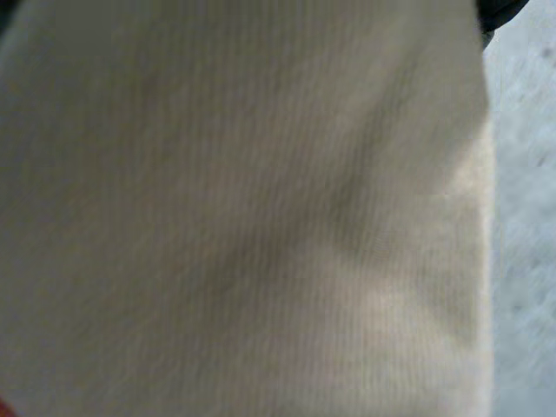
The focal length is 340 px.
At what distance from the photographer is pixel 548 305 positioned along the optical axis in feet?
1.506

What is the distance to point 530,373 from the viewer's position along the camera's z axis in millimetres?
437

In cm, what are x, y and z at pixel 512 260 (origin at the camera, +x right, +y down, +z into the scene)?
(33.5, 7.7, 47.8)

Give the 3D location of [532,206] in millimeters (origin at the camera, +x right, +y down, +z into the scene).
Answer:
(378, 1, 498)

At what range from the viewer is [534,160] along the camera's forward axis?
517mm

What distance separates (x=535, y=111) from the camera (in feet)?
1.771

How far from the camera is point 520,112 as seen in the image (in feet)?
1.777

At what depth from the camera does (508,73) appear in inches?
22.17

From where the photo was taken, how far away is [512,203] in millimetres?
501

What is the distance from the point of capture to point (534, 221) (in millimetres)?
492

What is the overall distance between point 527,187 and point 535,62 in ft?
0.748

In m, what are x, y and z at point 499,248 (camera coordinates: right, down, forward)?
(0.320, 0.061, 0.484)

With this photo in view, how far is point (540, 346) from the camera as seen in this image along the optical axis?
44.5 centimetres
